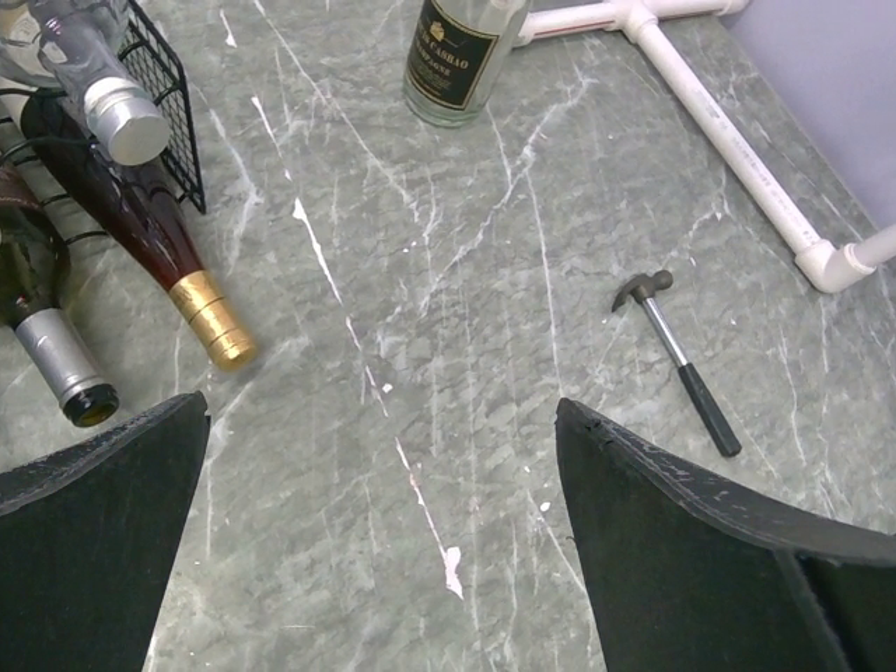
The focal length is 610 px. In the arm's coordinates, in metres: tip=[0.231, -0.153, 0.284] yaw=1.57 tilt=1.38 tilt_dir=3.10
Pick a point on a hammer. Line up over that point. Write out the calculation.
Hammer: pixel (643, 286)
Going straight down, the gripper lands at: (289, 559)
Offset right in the image ≈ 0.278 m
Offset up in the image ≈ 0.234 m
Image right, in the arm's axes = (cos(yaw), sin(yaw)) = (cos(1.57), sin(1.57)) = (0.001, 1.000)
Image up, in the arm's axes = (-sin(yaw), cos(yaw)) = (-1.000, 0.001)
Move = offset right × image right + offset up × image up = 0.278 × (0.001, 1.000) + 0.234 × (-1.000, 0.001) = (-0.234, 0.278) m
New position = tip + move = (0.231, -0.153) + (-0.234, 0.278) = (-0.003, 0.125) m
Length of the move = √((-0.234)² + 0.278²) = 0.363 m
Already lined up (within 0.02 m)? 0.363 ≥ 0.02, so no
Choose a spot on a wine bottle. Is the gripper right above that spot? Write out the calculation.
Wine bottle: pixel (123, 195)
Going straight down, the gripper lands at: (289, 559)
Offset right in the image ≈ -0.134 m
Offset up in the image ≈ 0.211 m
Image right, in the arm's axes = (cos(yaw), sin(yaw)) = (cos(1.57), sin(1.57)) = (0.001, 1.000)
Image up, in the arm's axes = (-sin(yaw), cos(yaw)) = (-1.000, 0.001)
Move = offset right × image right + offset up × image up = -0.134 × (0.001, 1.000) + 0.211 × (-1.000, 0.001) = (-0.211, -0.134) m
New position = tip + move = (0.231, -0.153) + (-0.211, -0.134) = (0.020, -0.287) m
Length of the move = √((-0.211)² + (-0.134)²) = 0.250 m
Lined up (within 0.02 m)? 0.250 ≥ 0.02, so no
